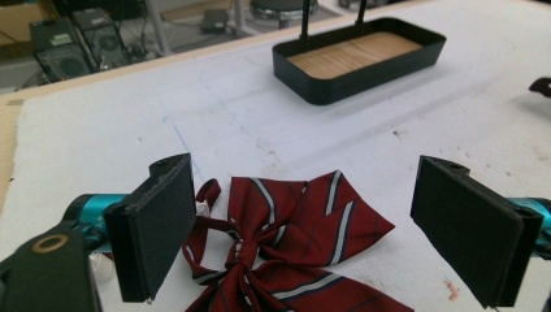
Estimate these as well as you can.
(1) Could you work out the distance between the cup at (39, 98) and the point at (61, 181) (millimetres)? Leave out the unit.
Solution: no cup in view
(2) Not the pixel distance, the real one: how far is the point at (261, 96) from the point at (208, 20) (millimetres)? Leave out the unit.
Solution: 2194
